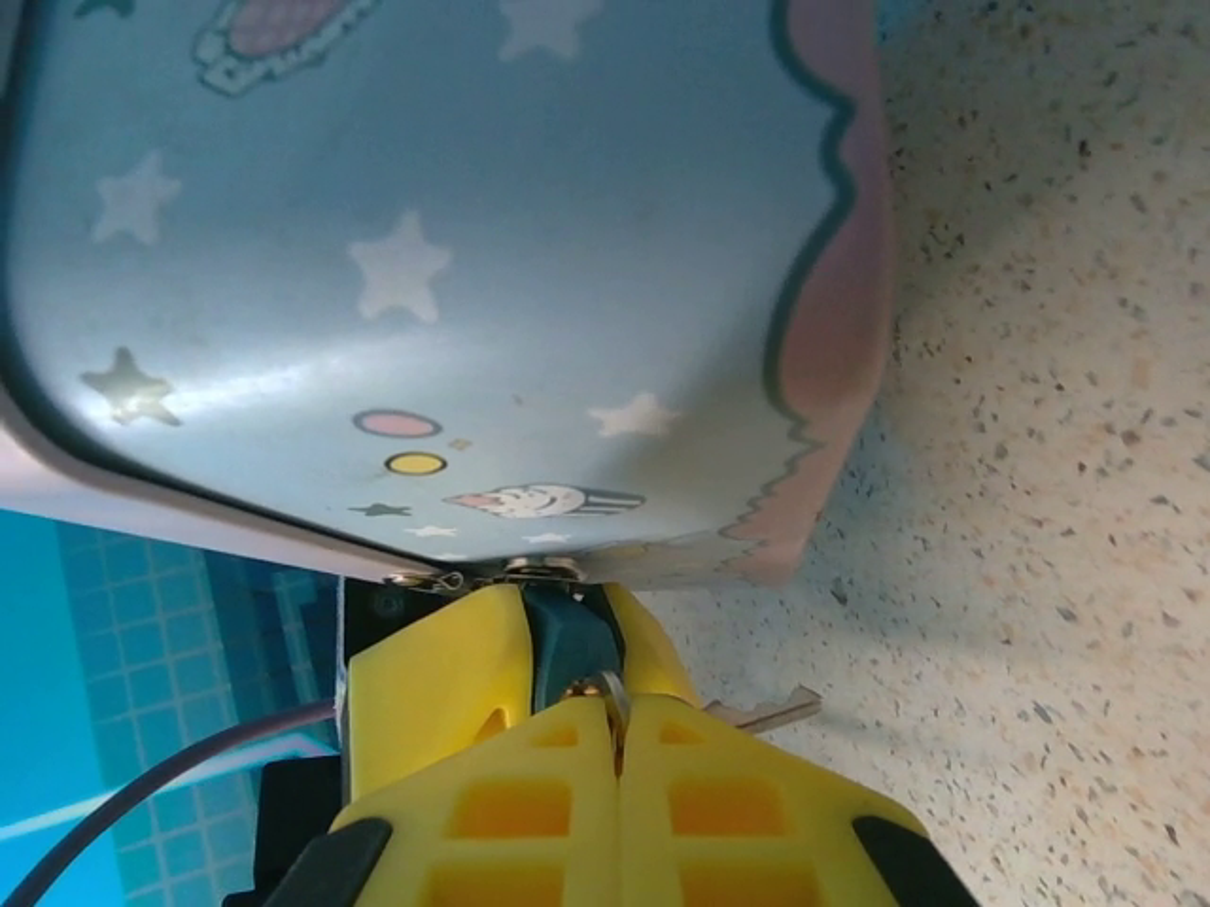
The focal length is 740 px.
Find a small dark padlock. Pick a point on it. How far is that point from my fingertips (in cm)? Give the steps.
Where the fingertips would meet: pixel (618, 735), depth ≈ 9.3 cm
Small dark padlock: pixel (562, 639), depth ≈ 10.3 cm
Forward = object depth - fingertip depth = 10.3 - 9.3 = 1.0 cm
Right of the fingertips ≈ -0.8 cm
Down from the fingertips ≈ -1.0 cm
Straight-line distance = √(forward² + right² + down²) = √(1.0² + (-0.8)² + (-1.0)²) = 1.6 cm
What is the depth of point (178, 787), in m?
0.635
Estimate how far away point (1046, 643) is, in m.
0.155
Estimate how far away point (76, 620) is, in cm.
63.5
